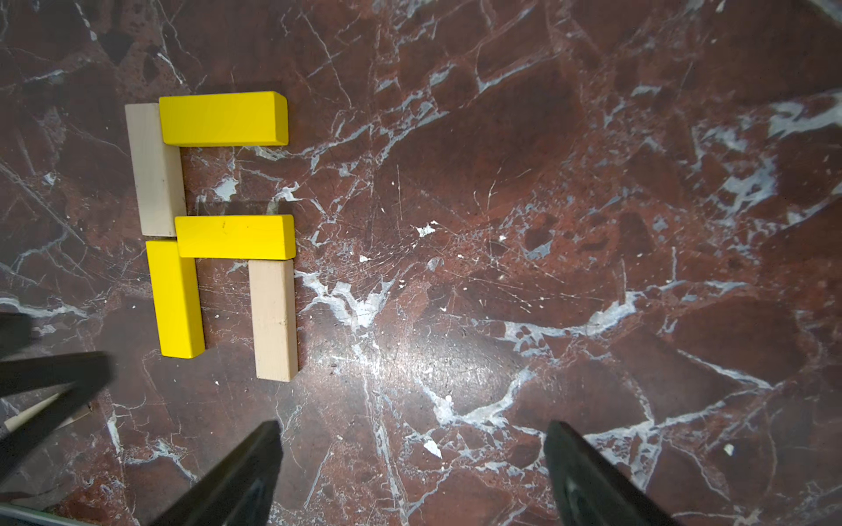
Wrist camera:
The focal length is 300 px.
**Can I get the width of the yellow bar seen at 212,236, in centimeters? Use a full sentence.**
The physical width of the yellow bar seen at 212,236 comes out to 3.0 cm.

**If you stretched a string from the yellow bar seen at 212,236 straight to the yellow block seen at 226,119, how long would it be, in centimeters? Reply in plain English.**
Straight-line distance, the yellow bar seen at 212,236 to the yellow block seen at 226,119: 7.9 cm.

